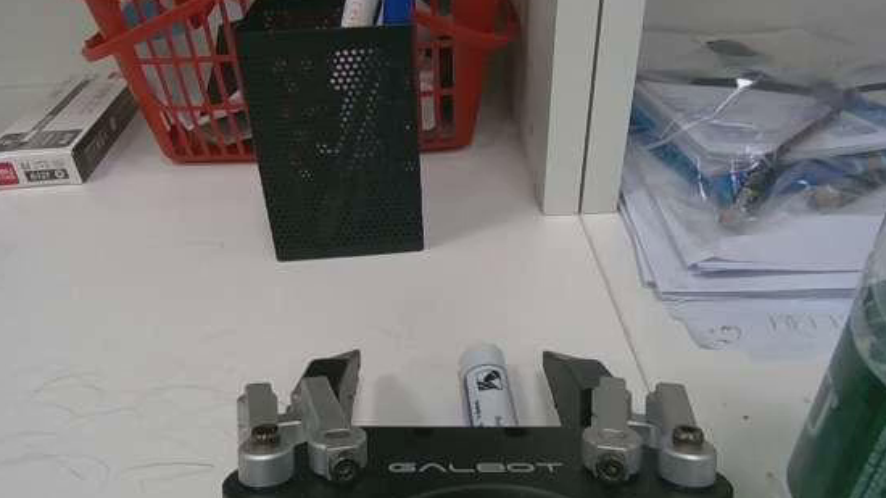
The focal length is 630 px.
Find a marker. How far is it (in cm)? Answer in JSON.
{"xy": [485, 392], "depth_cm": 21.1}
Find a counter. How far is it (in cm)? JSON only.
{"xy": [124, 303], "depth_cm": 28.5}
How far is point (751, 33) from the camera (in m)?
0.512
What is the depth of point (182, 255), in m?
0.315
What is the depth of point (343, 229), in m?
0.298
